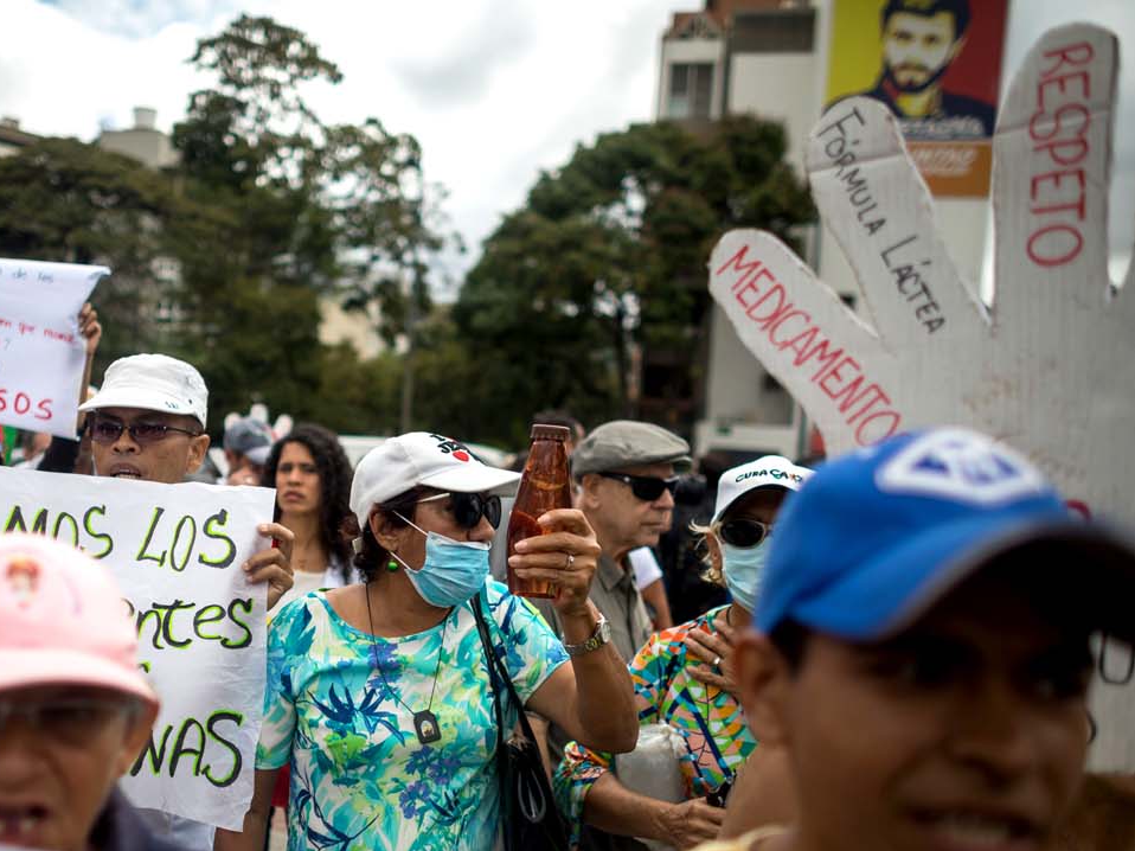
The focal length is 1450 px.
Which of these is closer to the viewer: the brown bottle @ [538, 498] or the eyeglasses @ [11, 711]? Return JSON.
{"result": "eyeglasses"}

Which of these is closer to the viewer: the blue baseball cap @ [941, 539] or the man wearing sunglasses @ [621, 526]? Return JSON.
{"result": "blue baseball cap"}

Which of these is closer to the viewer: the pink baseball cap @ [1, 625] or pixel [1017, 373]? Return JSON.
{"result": "pink baseball cap @ [1, 625]"}

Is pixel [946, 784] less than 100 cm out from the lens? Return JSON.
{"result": true}

